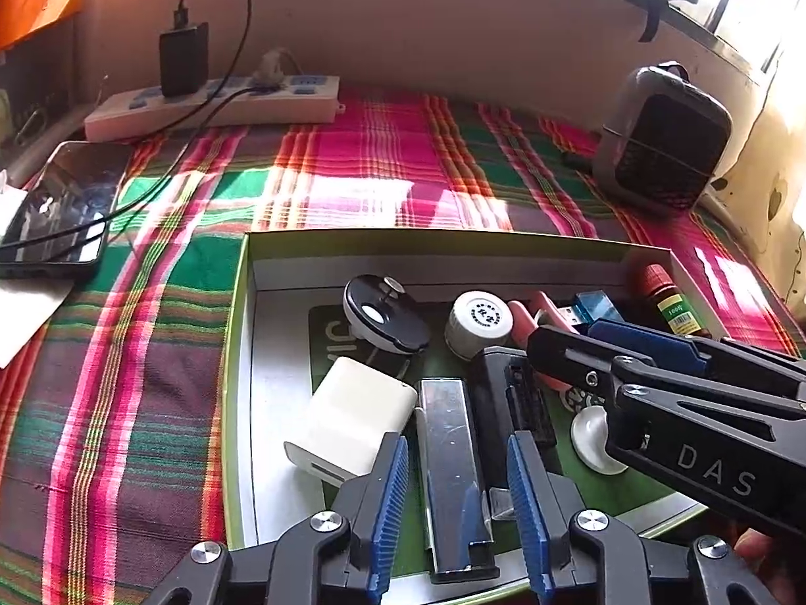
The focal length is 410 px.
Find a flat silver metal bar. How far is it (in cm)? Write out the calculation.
Location: (451, 472)
Opposite edges: (422, 482), (480, 476)
Size in pixels = sqrt((480 - 422)^2 + (482 - 476)^2) = 58 px
Real size ≈ 2.0 cm
Distance from the camera = focal length * real size / size in pixels = 410 * 2.0 / 58 = 14.1 cm
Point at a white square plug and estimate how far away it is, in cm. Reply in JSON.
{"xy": [356, 419], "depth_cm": 12.9}
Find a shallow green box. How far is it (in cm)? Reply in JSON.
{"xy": [237, 367], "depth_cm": 12.7}
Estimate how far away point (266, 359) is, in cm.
15.6
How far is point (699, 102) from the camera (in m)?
0.263
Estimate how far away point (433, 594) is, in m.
0.116
